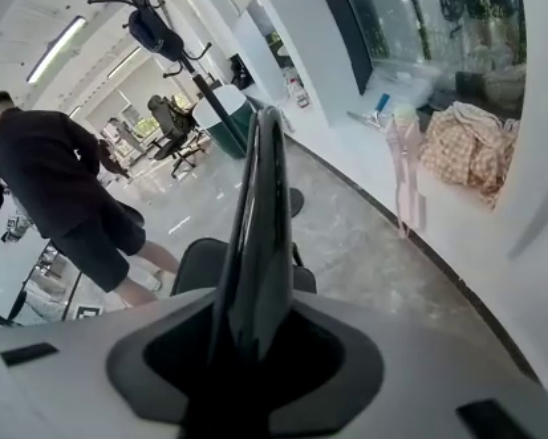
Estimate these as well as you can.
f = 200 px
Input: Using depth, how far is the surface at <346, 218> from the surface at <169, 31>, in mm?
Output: 1283 mm
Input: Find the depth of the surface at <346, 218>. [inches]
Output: 44.9 in
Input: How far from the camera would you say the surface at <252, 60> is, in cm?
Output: 131.5 cm
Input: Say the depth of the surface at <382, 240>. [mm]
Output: 967 mm
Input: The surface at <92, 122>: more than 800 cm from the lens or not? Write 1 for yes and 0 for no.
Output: 0
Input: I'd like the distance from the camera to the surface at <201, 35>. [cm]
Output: 216.2 cm
